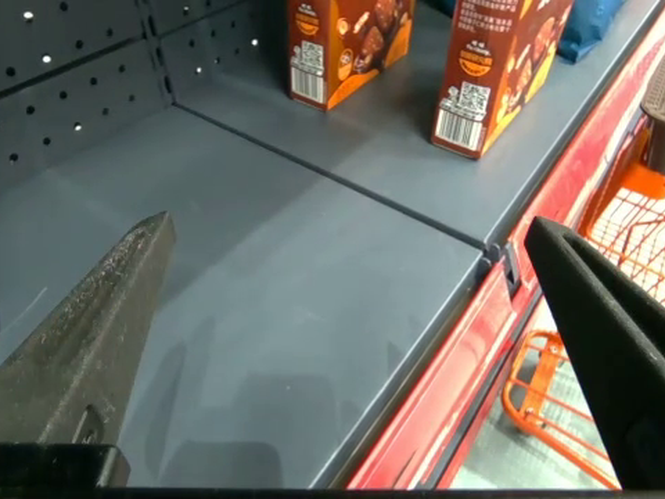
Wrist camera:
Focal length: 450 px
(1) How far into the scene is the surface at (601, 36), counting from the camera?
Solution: Looking through the camera, the surface at (601, 36) is about 17.6 in away.
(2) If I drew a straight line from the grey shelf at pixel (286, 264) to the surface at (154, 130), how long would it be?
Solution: The 3D distance between the grey shelf at pixel (286, 264) and the surface at (154, 130) comes to 7.5 in.
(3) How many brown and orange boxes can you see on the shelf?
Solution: Two boxes.
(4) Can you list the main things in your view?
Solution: I can see a grey shelf with a red front edge, brown and orange boxes, something blue behind them, part of an orange cart, and my dark gripper fingers.
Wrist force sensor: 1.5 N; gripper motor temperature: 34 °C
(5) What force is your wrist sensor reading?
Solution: 1.5 N.
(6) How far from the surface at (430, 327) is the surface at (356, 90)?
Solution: A straight line from the surface at (356, 90) to the surface at (430, 327) would be 10.1 in long.
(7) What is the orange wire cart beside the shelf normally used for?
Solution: It is normally used for carrying goods while shopping.
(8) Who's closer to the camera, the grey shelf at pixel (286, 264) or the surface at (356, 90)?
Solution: Between the grey shelf at pixel (286, 264) and the surface at (356, 90), the one more in the foreground is the grey shelf at pixel (286, 264).
